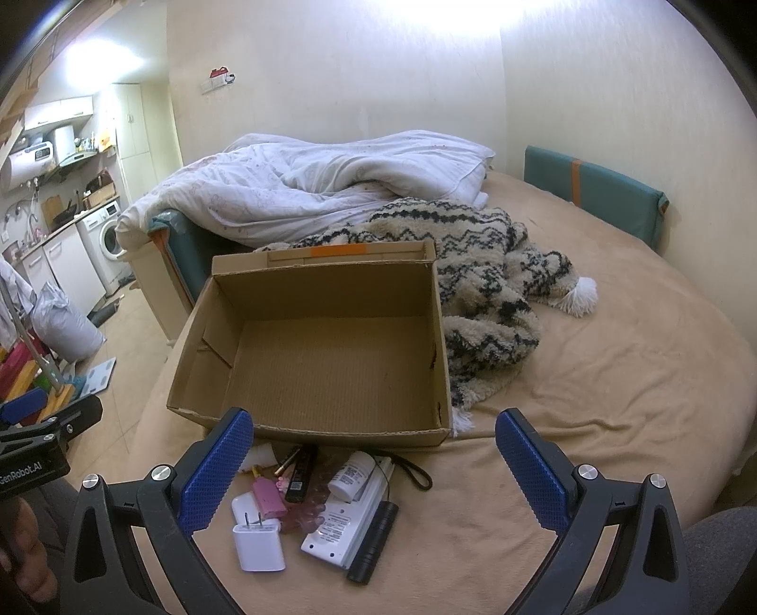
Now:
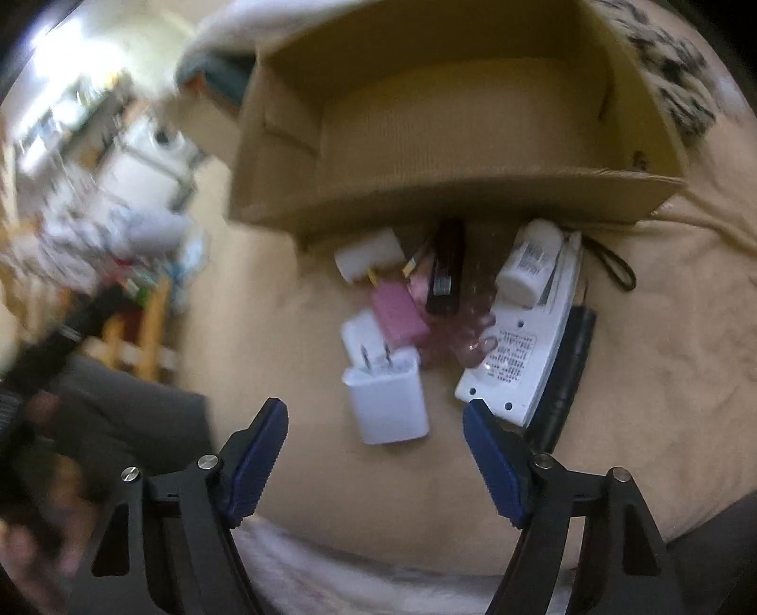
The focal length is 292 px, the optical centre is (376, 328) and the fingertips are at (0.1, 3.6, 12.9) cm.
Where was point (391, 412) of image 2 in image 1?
[260, 552]
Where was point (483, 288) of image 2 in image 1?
[320, 490]
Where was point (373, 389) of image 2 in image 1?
[250, 536]
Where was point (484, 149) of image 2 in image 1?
[341, 395]
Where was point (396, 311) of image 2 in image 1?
[267, 496]
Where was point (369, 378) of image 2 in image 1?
[248, 530]
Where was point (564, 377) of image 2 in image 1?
[372, 542]
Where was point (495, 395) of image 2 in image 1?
[324, 548]
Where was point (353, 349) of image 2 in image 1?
[238, 514]
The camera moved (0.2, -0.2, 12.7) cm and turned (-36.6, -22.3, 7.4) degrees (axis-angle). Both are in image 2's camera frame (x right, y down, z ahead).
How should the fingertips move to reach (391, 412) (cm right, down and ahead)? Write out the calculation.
Match in image 1: (260, 552)
Lens distortion: too large to triangulate
Depth by eye ≈ 16.8 cm
Right of the camera ≈ 0.9 cm
Down from the camera ≈ 5.0 cm
Offset = (right, down, depth) - fingertips = (0.9, 5.0, 16.8) - (0.1, 3.6, 12.9) = (0.8, 1.4, 3.9) cm
Would closing now pinch that exact spot? no
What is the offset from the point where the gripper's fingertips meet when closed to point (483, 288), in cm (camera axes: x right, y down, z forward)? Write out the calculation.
Match in image 1: (320, 490)
Lens distortion: too large to triangulate
Depth by eye ≈ 17.2 cm
Right of the camera ≈ 6.6 cm
Down from the camera ≈ -2.5 cm
Offset = (right, down, depth) - fingertips = (6.6, -2.5, 17.2) - (0.1, 3.6, 12.9) = (6.5, -6.1, 4.3) cm
Would closing now pinch that exact spot? no
